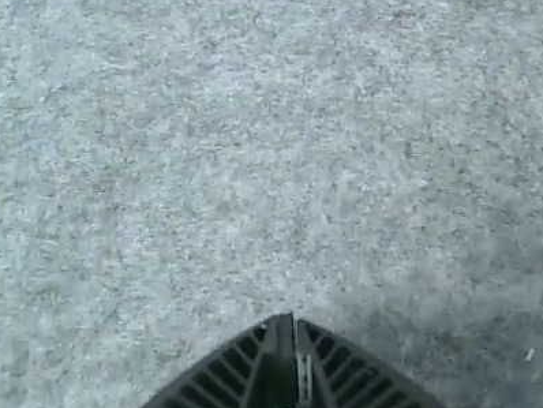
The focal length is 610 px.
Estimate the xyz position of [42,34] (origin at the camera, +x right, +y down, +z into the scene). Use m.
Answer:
(-0.086, -0.064, 0.246)

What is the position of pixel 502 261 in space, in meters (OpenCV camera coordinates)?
(0.069, 0.017, 0.177)

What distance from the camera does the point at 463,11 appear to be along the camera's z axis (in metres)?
0.23

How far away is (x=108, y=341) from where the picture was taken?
0.597 ft

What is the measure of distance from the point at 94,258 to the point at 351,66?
0.358 ft

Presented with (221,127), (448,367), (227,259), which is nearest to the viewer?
(448,367)

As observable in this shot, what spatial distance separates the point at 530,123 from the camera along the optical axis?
0.654 feet

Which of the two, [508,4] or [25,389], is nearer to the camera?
[25,389]

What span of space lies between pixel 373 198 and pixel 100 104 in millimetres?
103

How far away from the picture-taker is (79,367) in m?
0.18

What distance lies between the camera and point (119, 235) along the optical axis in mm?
199

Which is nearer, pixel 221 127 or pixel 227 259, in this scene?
pixel 227 259

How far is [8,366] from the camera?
0.599 ft

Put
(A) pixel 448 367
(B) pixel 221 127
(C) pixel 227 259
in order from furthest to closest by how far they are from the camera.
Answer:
(B) pixel 221 127 → (C) pixel 227 259 → (A) pixel 448 367

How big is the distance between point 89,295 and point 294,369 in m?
0.10

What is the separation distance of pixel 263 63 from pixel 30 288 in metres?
0.11

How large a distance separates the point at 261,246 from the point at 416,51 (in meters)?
0.09

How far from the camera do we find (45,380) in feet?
0.59

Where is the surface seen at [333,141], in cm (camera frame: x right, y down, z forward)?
(2.1, -2.1, 20.6)

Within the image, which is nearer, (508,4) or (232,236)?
(232,236)

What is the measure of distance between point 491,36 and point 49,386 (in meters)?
0.18

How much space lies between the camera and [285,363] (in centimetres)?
11.4

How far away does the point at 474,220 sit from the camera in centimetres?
18.5
